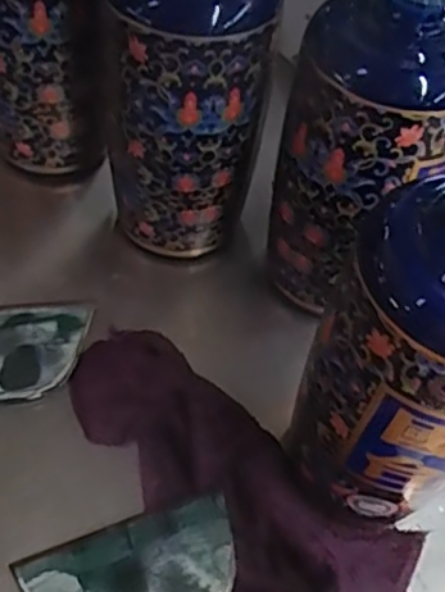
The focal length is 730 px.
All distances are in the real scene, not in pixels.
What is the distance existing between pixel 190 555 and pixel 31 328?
0.146m

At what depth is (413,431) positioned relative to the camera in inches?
9.97

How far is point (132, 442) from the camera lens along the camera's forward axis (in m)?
0.360

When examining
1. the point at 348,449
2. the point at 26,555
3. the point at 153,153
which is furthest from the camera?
the point at 153,153

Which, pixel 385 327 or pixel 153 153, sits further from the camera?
pixel 153 153

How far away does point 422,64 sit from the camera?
30.6 cm

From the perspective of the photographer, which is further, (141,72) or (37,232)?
(37,232)

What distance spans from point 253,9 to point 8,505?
25.3 centimetres

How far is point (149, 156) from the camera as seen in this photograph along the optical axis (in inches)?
14.30

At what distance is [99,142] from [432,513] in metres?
0.284

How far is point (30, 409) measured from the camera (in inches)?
14.59

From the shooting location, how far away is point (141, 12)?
0.329 m

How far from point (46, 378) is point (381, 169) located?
19.1 cm

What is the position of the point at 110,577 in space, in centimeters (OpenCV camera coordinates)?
(-4.8, 12.1, 31.0)

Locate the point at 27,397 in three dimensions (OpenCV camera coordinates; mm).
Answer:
(-97, 51, 361)

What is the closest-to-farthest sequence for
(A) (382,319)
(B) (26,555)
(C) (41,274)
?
(A) (382,319) → (B) (26,555) → (C) (41,274)

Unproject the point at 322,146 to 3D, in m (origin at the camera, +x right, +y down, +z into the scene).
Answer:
(0.044, -0.066, 0.321)

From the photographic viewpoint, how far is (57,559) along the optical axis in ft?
1.047

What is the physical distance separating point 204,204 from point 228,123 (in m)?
0.054

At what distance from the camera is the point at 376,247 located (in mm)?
247

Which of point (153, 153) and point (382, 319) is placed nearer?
point (382, 319)

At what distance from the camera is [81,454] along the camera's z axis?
0.357 m

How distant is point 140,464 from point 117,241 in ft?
0.457
